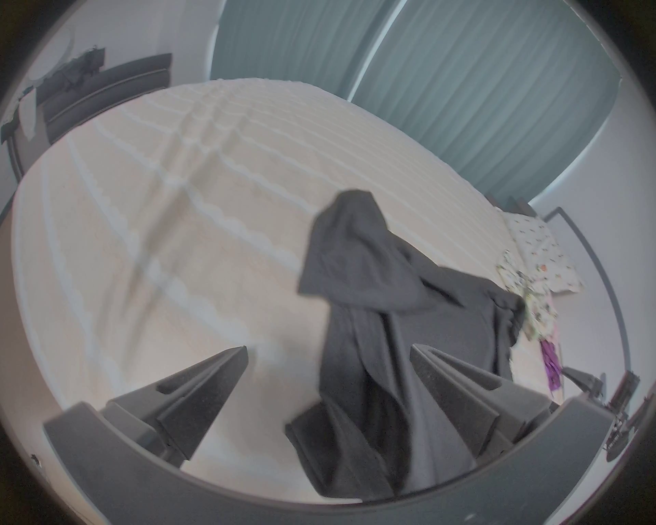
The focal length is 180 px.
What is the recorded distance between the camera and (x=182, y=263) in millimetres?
118

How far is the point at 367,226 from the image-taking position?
0.624ft

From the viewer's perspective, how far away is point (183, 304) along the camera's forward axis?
10.5cm

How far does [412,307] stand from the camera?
0.556ft

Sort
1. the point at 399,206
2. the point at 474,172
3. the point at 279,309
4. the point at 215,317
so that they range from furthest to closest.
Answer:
1. the point at 474,172
2. the point at 399,206
3. the point at 279,309
4. the point at 215,317

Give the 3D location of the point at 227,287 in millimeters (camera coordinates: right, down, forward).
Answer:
(-76, 20, 125)

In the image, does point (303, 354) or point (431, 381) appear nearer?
point (431, 381)

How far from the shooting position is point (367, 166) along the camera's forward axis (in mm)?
336

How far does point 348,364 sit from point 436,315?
135 millimetres

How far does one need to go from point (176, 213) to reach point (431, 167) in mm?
834

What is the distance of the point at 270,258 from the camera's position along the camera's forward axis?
152 millimetres

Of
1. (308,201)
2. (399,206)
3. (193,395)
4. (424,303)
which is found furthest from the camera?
(399,206)

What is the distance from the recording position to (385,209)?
270 mm

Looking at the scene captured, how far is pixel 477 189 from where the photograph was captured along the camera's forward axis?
118.0cm

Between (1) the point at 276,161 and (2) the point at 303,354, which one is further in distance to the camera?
(1) the point at 276,161

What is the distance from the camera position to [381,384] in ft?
0.409

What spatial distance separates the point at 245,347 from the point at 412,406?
150 mm

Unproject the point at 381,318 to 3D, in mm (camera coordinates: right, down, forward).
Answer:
(51, 52, 158)

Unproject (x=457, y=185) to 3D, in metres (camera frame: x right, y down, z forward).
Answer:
(0.613, -0.358, 0.674)

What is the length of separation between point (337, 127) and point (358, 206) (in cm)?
38.5

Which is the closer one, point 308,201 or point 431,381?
point 431,381

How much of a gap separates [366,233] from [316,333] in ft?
0.364

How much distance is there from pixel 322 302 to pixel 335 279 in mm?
25
